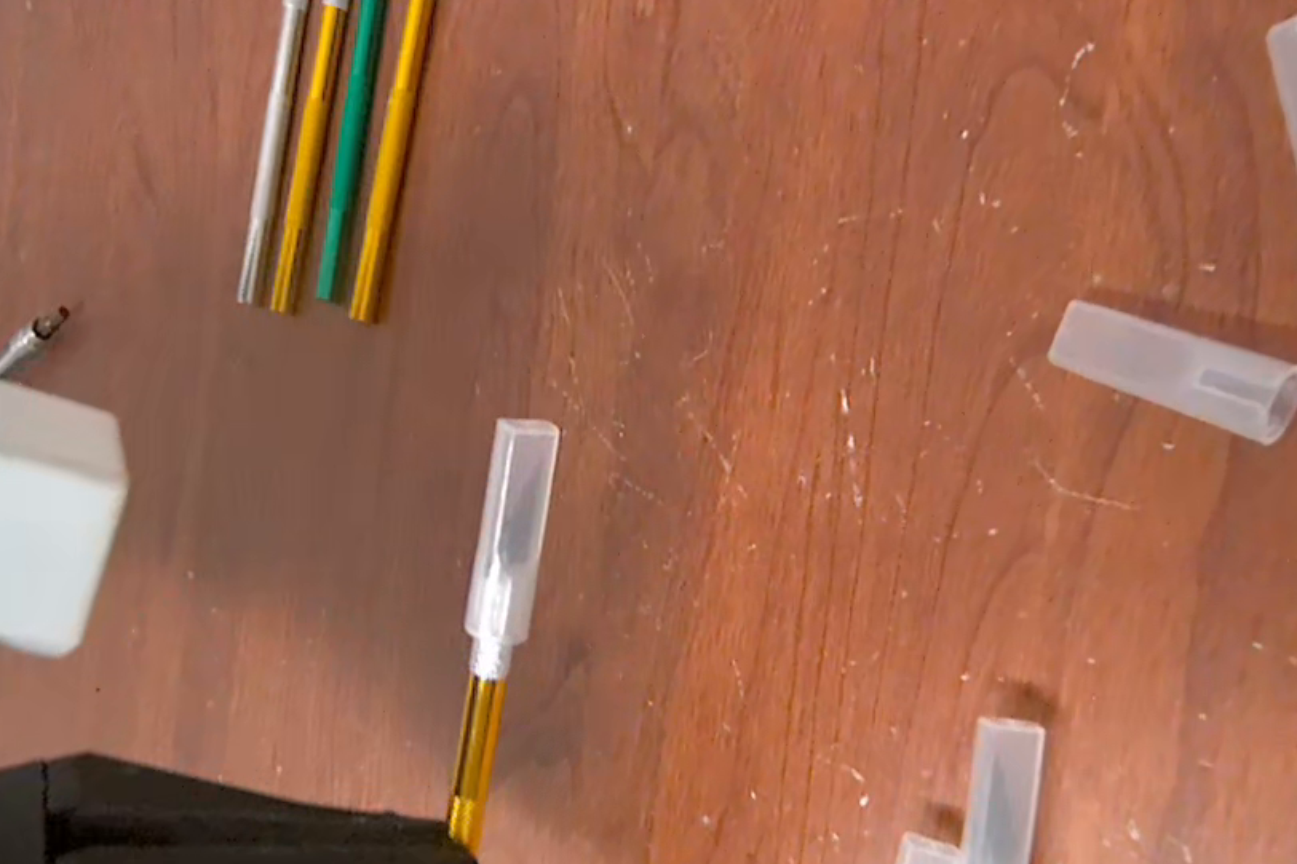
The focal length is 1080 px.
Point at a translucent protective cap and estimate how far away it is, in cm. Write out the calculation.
Location: (1237, 388)
Edges: (1057, 331), (1294, 409)
Size in pixels = sqrt((1294 - 1057)^2 + (409 - 331)^2) = 250 px
True size ≈ 4.0 cm
Distance from the camera = focal length * true size / size in pixels = 1080 * 4.0 / 250 = 17.3 cm
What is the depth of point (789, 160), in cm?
23.8
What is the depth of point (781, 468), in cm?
23.5
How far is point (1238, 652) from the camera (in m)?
0.178
